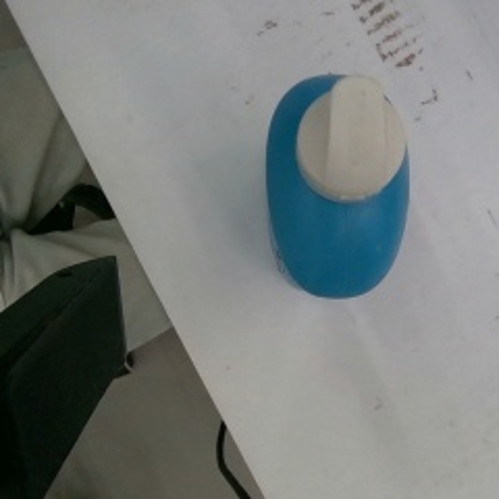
For the white cap at (350, 134) to reach the location of the blue bottle at (337, 177), what distances along the camera's left/right, up/down and forward/back are needed?
Left: 0 cm, then down: 1 cm, then forward: 1 cm.
Is the white cap at (350, 134) less than 1.7 cm wide?
No.
